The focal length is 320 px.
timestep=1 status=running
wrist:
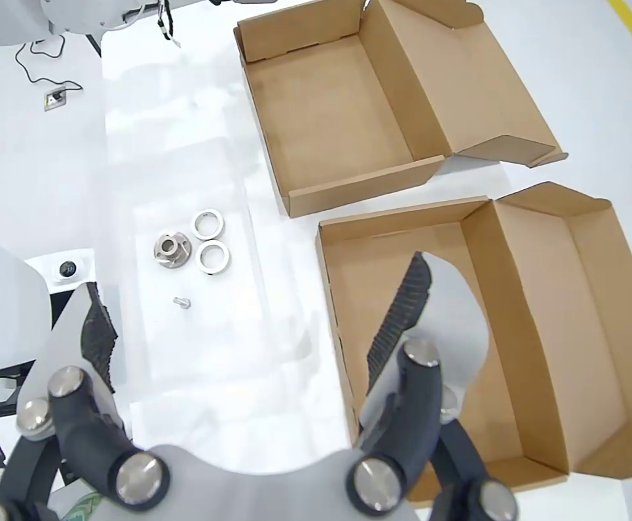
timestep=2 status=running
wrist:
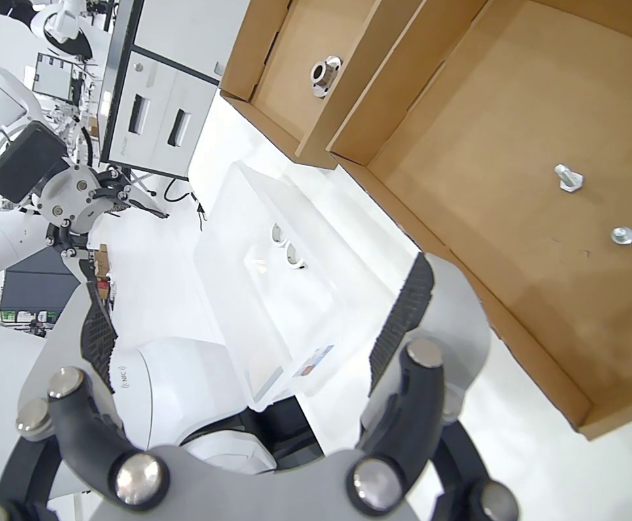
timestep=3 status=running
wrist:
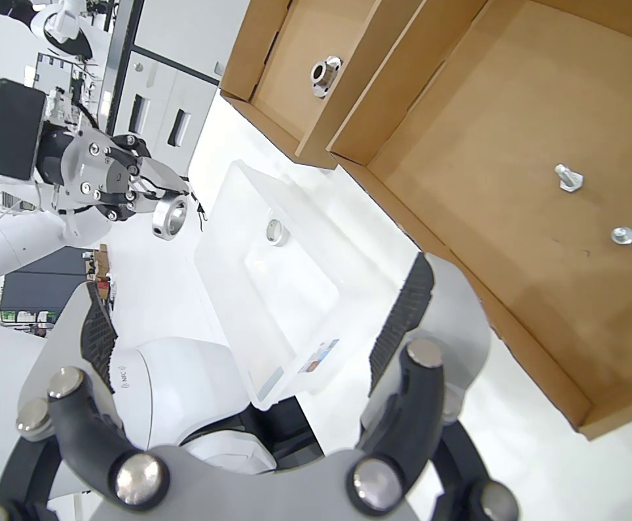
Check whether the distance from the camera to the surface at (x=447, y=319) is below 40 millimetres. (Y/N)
N

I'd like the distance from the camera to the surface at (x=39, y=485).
58 millimetres

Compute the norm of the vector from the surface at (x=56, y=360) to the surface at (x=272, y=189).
374 millimetres

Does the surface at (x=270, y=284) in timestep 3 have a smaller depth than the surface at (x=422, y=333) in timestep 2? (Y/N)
N

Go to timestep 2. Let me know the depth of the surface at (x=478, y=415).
291 millimetres

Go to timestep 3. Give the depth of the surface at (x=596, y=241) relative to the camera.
246 millimetres

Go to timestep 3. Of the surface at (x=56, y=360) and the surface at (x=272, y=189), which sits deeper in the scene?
the surface at (x=272, y=189)

